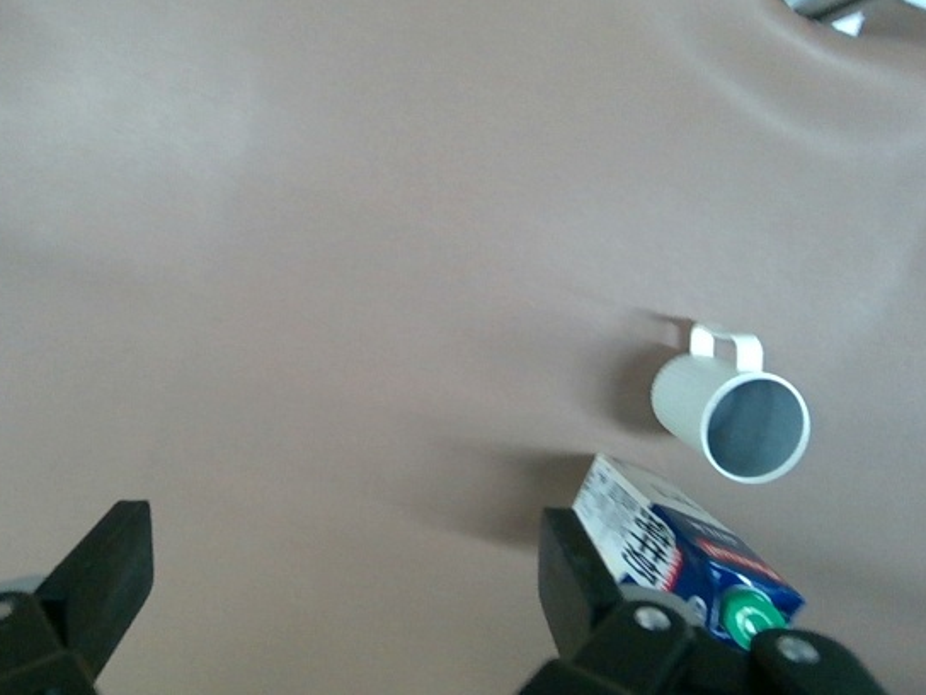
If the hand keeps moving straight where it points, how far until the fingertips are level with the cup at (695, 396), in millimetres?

about 344 millimetres

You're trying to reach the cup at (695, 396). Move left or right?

right

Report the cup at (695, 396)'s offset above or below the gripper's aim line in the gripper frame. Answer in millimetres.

48 millimetres down

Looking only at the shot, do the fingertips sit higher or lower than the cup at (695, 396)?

lower

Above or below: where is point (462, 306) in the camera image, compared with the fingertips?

above

